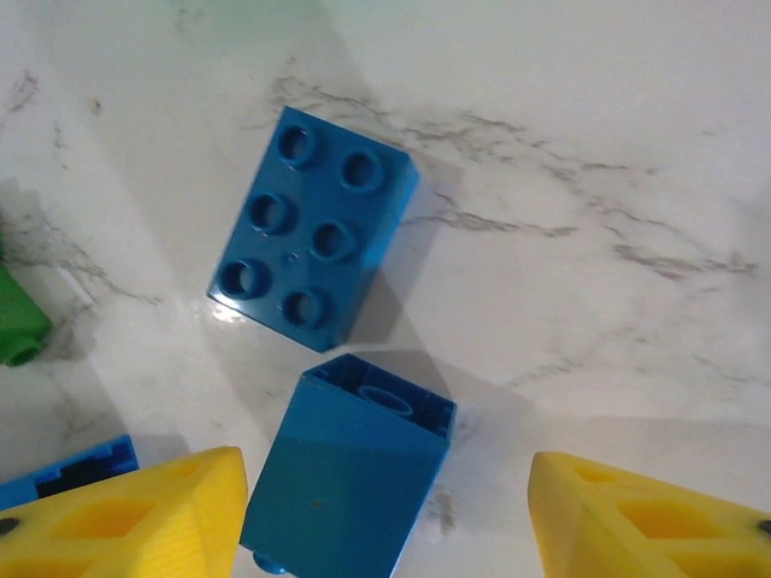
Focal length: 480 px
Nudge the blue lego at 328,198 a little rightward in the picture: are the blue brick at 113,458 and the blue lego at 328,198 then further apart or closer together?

further apart

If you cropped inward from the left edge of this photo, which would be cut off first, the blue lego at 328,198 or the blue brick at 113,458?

the blue brick

